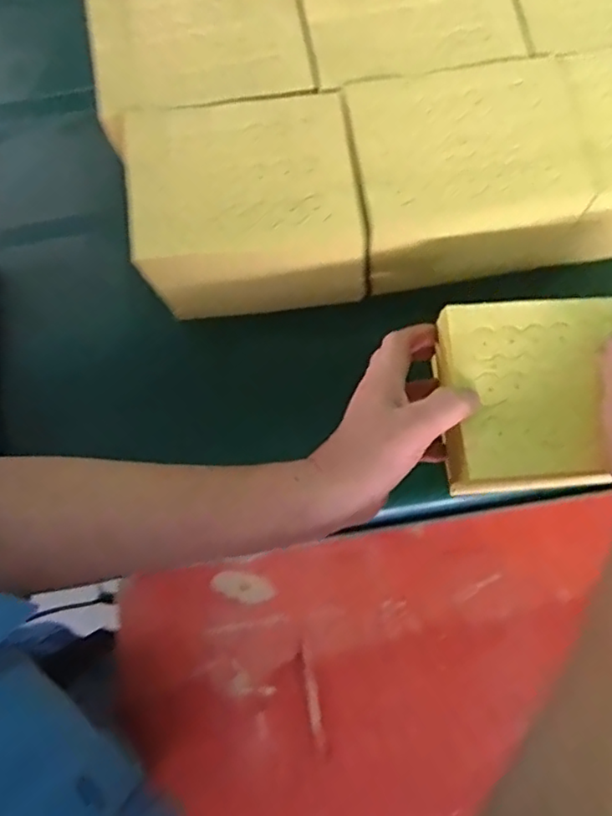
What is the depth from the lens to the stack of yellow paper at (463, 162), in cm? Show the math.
Edge pixels: (362, 189), (589, 155)
Physical size parallel to the image plane ~ 18.6 cm
Size in pixels = sqrt((589 - 362)**2 + (189 - 155)**2) = 230 px
Focal length ~ 620 px
Distance from the camera = focal length * physical size / size in pixels = 620 * 18.6 / 230 = 50.1 cm
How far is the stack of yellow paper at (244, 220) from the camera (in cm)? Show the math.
Edge pixels: (127, 204), (359, 204)
Physical size parallel to the image plane ~ 18.5 cm
Size in pixels = 359 - 127 = 232 px
Distance from the camera = focal length * physical size / size in pixels = 620 * 18.5 / 232 = 49.4 cm
